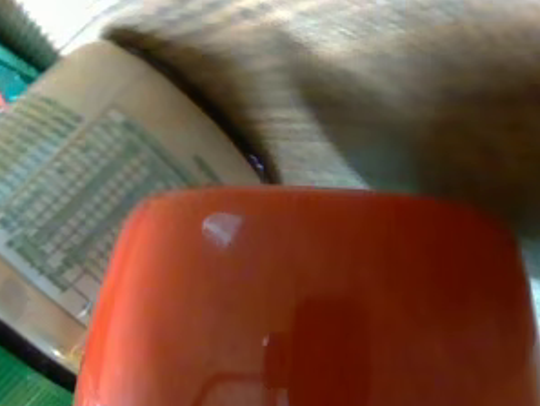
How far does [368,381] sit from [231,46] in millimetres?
61

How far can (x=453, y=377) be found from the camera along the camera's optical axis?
0.063 meters

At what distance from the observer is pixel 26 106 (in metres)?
0.127

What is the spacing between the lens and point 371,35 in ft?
0.229

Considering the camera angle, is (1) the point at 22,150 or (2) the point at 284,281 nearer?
(2) the point at 284,281

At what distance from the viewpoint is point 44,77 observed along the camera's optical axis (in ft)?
0.436

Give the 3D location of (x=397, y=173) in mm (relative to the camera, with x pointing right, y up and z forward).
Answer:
(21, 5, 93)

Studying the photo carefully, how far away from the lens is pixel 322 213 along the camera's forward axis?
68 millimetres

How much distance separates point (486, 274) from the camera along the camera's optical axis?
69 mm

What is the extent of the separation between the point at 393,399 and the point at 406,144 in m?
0.037

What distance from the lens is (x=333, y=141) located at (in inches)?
3.94

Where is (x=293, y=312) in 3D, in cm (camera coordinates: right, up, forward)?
(0.3, -1.2, 6.4)

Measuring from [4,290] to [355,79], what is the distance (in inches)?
2.99

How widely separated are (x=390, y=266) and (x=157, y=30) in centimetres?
7.4

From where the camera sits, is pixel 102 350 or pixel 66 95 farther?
pixel 66 95

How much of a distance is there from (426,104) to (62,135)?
3.06 inches

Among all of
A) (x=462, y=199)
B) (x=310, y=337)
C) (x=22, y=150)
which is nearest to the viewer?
(x=310, y=337)

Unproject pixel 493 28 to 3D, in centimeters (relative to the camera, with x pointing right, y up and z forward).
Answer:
(2.1, 1.7, 5.5)

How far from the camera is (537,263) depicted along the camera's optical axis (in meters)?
0.084

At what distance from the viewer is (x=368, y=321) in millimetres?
63

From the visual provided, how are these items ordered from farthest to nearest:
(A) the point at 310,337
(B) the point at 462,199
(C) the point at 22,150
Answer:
(C) the point at 22,150
(B) the point at 462,199
(A) the point at 310,337

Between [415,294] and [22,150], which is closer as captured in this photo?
[415,294]
